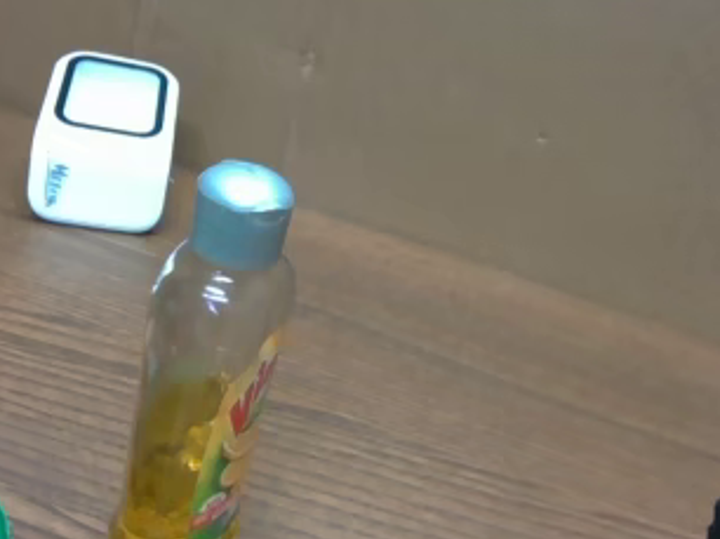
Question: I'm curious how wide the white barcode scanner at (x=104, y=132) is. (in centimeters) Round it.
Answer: Close to 9 centimeters.

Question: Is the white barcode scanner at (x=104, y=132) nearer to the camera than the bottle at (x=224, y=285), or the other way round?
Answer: The bottle, it seems.

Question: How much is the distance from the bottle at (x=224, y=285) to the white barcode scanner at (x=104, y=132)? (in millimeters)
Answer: ~312 millimeters

